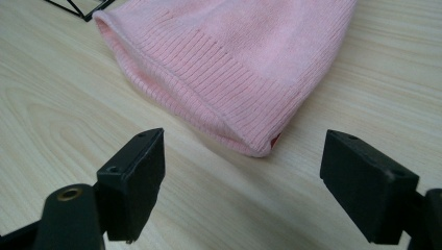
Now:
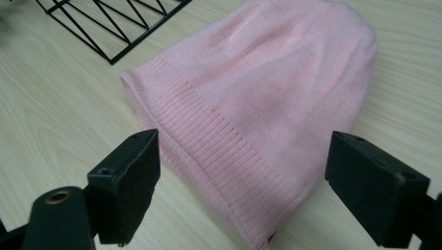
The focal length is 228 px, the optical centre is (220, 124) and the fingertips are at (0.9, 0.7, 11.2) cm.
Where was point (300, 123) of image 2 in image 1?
[292, 34]
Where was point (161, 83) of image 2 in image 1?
[140, 17]
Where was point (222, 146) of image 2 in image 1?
[211, 66]
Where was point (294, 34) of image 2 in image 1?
out of view
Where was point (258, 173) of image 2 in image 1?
[252, 86]
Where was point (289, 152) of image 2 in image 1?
[283, 61]
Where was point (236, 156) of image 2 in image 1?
[226, 74]
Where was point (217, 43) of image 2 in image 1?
out of view
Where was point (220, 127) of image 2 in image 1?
[207, 46]
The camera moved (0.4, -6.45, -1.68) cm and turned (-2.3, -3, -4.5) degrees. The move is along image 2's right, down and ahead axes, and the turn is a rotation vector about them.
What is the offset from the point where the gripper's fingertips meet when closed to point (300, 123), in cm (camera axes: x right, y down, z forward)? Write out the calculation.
In image 1: (292, 34)
Lens distortion: small
Without the rotation = (292, 34) rotated by (2.3, 3, 4.5) degrees = (314, 28)
Shift in y = 28 − 123 = -95 px
Pixels from centre = 28 − 124 = -96 px
Depth = (focal length × move down − pixels from centre × move ahead) ÷ shift = (228 × (-6.45) − (-96) × (-1.68)) ÷ (-95) = (-1470.6 − 161.28) ÷ (-95) = -1631.88 ÷ (-95) = 17.2 cm
Right of the camera = (x − centre x) × depth ÷ focal length = (300 − 220) × 17.2 ÷ 228 = 6.0 cm
Down from the camera = (y − centre y) × depth ÷ focal length = (123 − 124) × 17.2 ÷ 228 = -0.1 cm
From the fingertips = (right, down, depth) − fingertips = (6.0, -0.1, 17.2) − (0.9, 0.7, 11.2) = (5.1, -0.8, 6.0) cm
Between the fingers? no
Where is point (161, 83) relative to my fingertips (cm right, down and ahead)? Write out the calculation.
In image 1: (140, 17)
Lens distortion: small
Without the rotation = (140, 17) rotated by (2.3, 3, 4.5) degrees = (161, 2)
Shift in y = 2 − 83 = -81 px
Pixels from centre = 2 − 124 = -122 px
Depth = (focal length × move down − pixels from centre × move ahead) ÷ shift = (228 × (-6.45) − (-122) × (-1.68)) ÷ (-81) = (-1470.6 − 204.96) ÷ (-81) = -1675.56 ÷ (-81) = 20.7 cm
Right of the camera = (x − centre x) × depth ÷ focal length = (161 − 220) × 20.7 ÷ 228 = -5.4 cm
Down from the camera = (y − centre y) × depth ÷ focal length = (83 − 124) × 20.7 ÷ 228 = -3.7 cm
From the fingertips = (right, down, depth) − fingertips = (-5.4, -3.7, 20.7) − (0.9, 0.7, 11.2) = (-6.3, -4.4, 9.5) cm
Between the fingers? no
